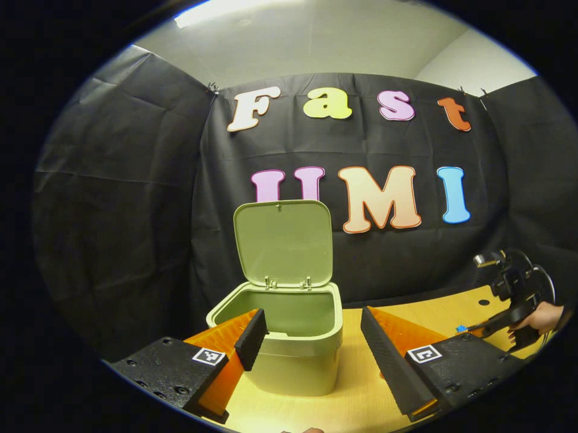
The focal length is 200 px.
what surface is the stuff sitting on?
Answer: It's on a light yellowish wood-look tabletop.
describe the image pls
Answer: A fisheye view shows two black and orange gripper fingers in front of an open green bin, with colorful letters on a black backdrop and a hand holding a black device at the right.
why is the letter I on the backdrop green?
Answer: It's blue, not green.
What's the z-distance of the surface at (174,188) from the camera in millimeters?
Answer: 687
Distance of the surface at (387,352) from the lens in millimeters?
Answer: 64
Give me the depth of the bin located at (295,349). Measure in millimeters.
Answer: 189
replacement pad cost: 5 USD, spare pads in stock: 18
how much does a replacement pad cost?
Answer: 5 USD
